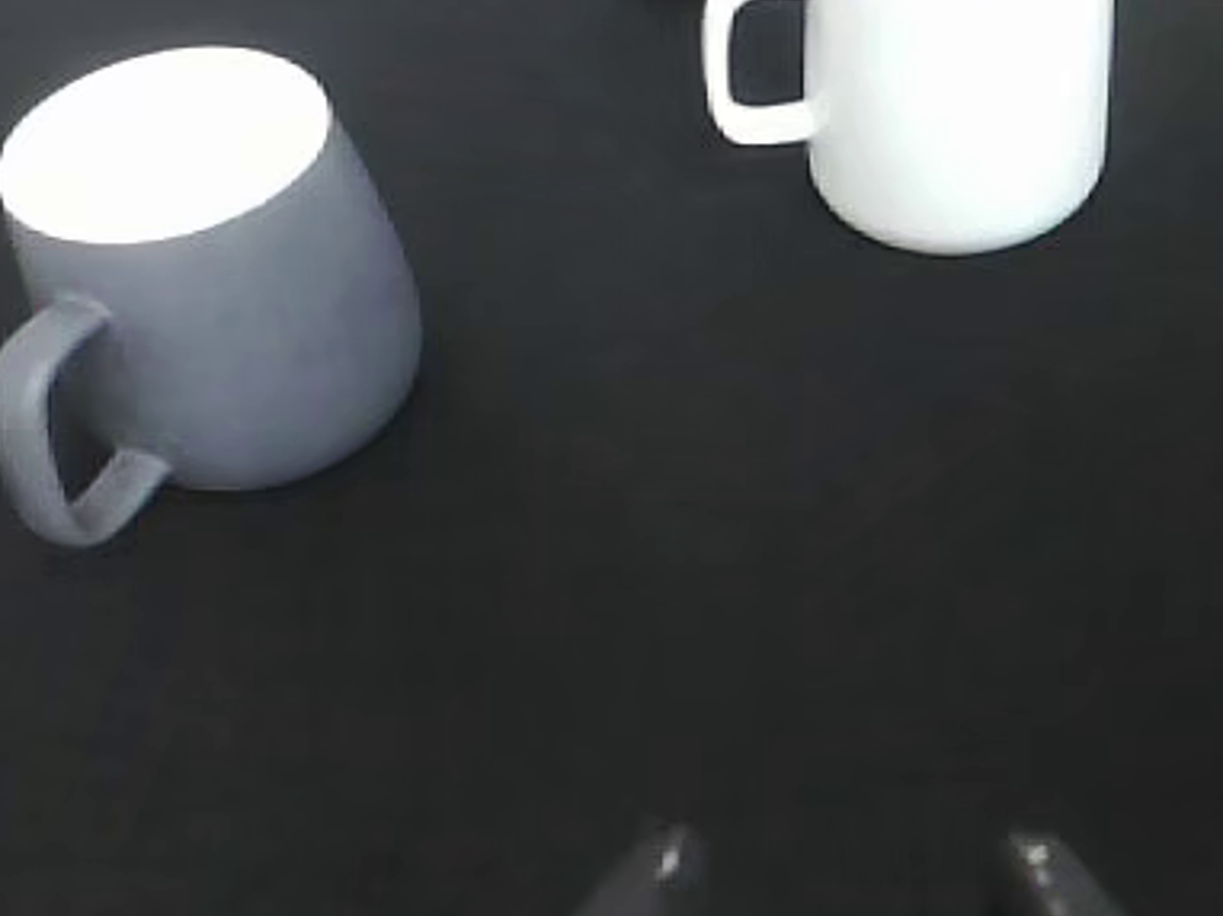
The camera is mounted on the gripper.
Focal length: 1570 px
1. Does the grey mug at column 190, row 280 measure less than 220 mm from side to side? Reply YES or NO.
YES.
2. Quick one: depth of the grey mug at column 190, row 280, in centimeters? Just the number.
35.5
